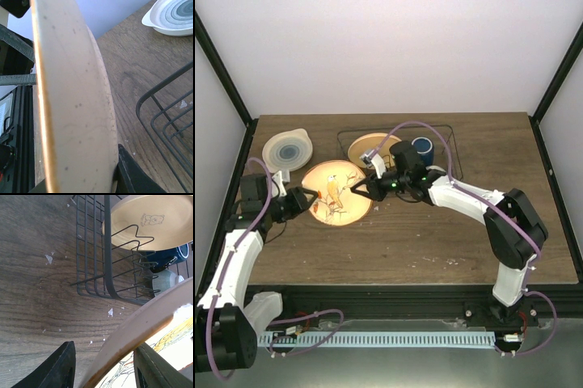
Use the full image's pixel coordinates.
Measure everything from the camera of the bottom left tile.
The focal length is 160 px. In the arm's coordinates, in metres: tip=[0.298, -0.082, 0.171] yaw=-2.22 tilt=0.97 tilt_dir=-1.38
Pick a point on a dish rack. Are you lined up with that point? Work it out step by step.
Dish rack: pixel (107, 255)
Spot straight below the gripper: (20, 339)
Offset right in the image: about 0.050 m
Offset up in the image: about 0.096 m
Image right, in the arm's axes = (cos(yaw), sin(yaw)) = (cos(-2.22), sin(-2.22)) = (-0.605, -0.797)
Image up, in the arm's axes = (-sin(yaw), cos(yaw)) = (0.797, -0.605)
Move = offset right * image right + offset up * image up = 0.050 * (-0.605, -0.797) + 0.096 * (0.797, -0.605) = (0.046, -0.098) m
New position = tip + move = (0.298, -0.082) + (0.046, -0.098) = (0.344, -0.180) m
Distance to move = sqrt(0.046^2 + (-0.098)^2) = 0.108 m
Lined up (within 0.02 m)? 0.108 >= 0.02, so no
